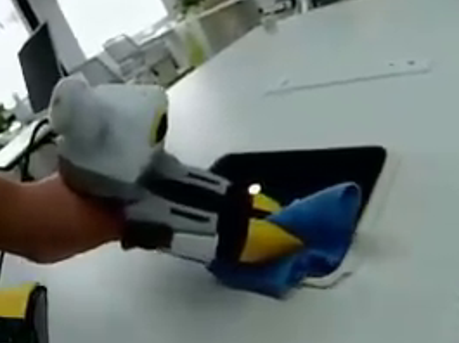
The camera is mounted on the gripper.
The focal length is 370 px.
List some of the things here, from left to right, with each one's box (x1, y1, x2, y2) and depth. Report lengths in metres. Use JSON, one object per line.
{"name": "computer monitor", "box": [19, 24, 62, 113], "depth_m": 0.926}
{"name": "gray office chair", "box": [74, 57, 123, 85], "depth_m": 3.390}
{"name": "gray office chair", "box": [104, 35, 151, 81], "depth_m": 3.983}
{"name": "black tablet", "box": [211, 146, 386, 217], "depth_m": 0.365}

